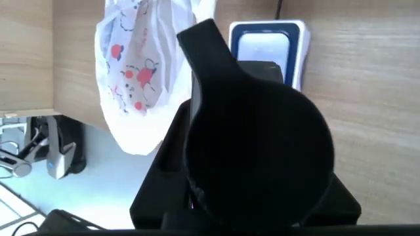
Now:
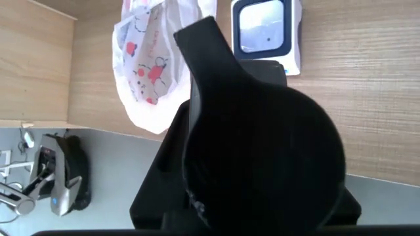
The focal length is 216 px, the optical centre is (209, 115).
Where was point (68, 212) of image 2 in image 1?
[64, 175]
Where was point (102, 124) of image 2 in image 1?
[90, 119]
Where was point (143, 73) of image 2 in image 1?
[131, 75]
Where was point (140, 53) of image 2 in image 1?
[128, 52]
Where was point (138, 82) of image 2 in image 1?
[126, 85]
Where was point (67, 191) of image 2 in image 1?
[62, 156]
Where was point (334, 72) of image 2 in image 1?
[334, 113]
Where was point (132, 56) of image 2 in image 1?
[118, 59]
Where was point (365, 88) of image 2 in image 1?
[363, 136]
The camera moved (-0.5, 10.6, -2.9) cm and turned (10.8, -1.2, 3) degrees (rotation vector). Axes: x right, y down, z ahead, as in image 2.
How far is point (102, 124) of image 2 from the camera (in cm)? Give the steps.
In image 1: (90, 119)
Lens distortion: small
Corrected for the turn = (90, 119) rotated by (-10.8, 1.2, -3) degrees = (94, 166)
Parallax in y = 166 - 124 = 42 px
Pixels from centre = 166 - 115 = 51 px
Depth = (focal length * move down - pixels from centre * move ahead) / parallax = (216 * 10.6 - 51 * (-2.9)) / 42 = (2289.6 - (-147.9)) / 42 = 2437.5 / 42 = 58.0 cm
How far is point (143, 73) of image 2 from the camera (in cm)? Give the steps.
In image 1: (131, 75)
Lens distortion: small
Corrected for the turn = (131, 75) rotated by (-10.8, 1.2, -3) degrees = (136, 120)
Parallax in y = 120 - 73 = 47 px
Pixels from centre = 120 - 115 = 5 px
Depth = (focal length * move down - pixels from centre * move ahead) / parallax = (216 * 10.6 - 5 * (-2.9)) / 47 = (2289.6 - (-14.5)) / 47 = 2304.1 / 47 = 49.0 cm
